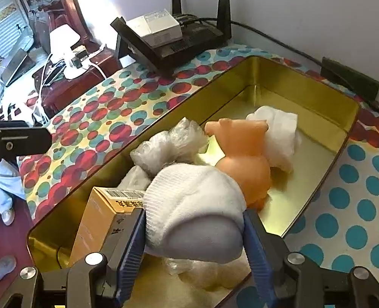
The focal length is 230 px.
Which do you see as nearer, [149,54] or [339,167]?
[339,167]

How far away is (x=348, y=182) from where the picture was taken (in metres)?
0.20

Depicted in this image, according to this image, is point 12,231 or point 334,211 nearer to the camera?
point 334,211

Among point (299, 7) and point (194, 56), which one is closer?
point (299, 7)

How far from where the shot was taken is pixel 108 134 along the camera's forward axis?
0.31 metres

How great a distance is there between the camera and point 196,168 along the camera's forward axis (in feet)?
0.41

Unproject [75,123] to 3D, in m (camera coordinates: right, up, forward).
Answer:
(-0.183, 0.048, 0.341)

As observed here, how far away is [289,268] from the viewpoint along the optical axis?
0.220 ft

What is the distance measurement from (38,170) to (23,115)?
45.11 inches

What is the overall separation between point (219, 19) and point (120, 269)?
0.41m

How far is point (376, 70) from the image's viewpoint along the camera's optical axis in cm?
23.3

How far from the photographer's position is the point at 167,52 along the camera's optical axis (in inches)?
13.93

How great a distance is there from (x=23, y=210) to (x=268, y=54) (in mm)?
1553

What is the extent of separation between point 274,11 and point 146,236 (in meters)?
0.37

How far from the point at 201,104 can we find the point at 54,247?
0.23 meters

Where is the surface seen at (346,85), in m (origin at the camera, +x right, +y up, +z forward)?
(0.233, 0.101, 0.278)

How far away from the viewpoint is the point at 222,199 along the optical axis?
107mm

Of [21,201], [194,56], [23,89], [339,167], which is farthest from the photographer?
[21,201]

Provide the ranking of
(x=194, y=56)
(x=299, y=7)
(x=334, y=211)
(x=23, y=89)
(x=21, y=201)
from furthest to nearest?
(x=21, y=201) > (x=23, y=89) > (x=194, y=56) > (x=299, y=7) > (x=334, y=211)

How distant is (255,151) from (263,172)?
1.9 centimetres

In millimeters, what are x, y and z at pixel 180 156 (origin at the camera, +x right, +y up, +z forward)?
(-9, -2, 214)

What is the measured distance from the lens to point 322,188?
20.6 cm

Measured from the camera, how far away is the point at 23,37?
178.5 cm
